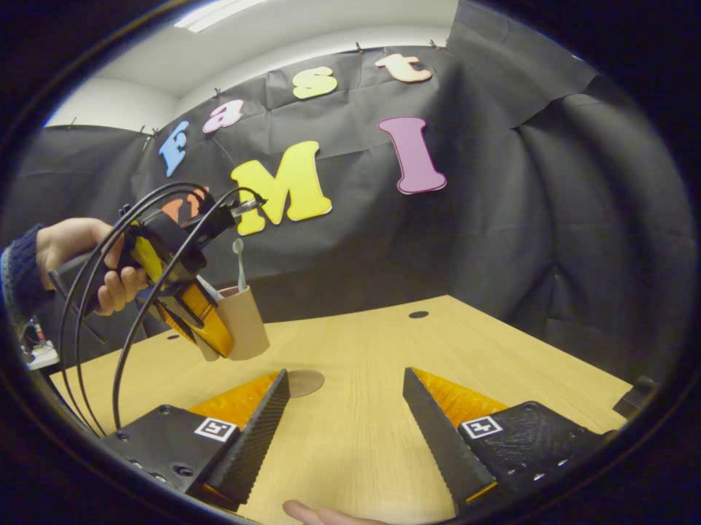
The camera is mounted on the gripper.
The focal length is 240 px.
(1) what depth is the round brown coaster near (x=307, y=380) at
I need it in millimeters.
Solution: around 334 mm
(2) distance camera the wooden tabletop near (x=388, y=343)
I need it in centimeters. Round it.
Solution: around 45 cm
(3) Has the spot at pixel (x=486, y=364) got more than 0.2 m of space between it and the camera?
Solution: yes
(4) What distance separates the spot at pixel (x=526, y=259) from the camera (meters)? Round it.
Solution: around 0.59 m
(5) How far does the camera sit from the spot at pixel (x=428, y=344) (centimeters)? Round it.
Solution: around 40 cm
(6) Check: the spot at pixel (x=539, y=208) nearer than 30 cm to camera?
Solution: no
